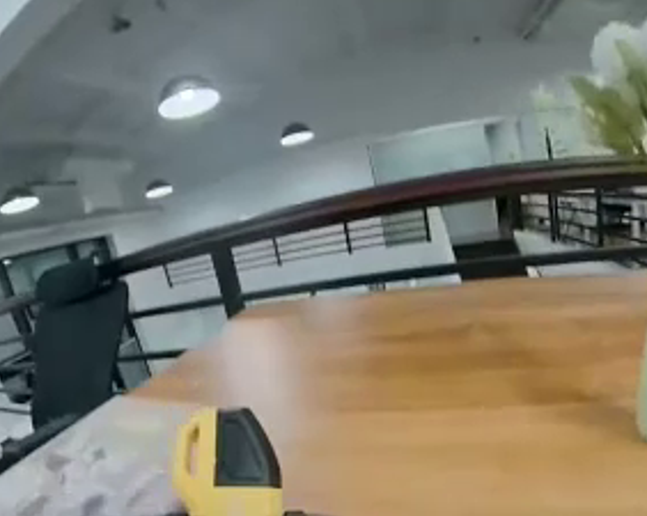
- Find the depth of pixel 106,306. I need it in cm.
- Close to 101.2 centimeters.
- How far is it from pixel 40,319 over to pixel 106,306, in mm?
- It comes to 395 millimeters.
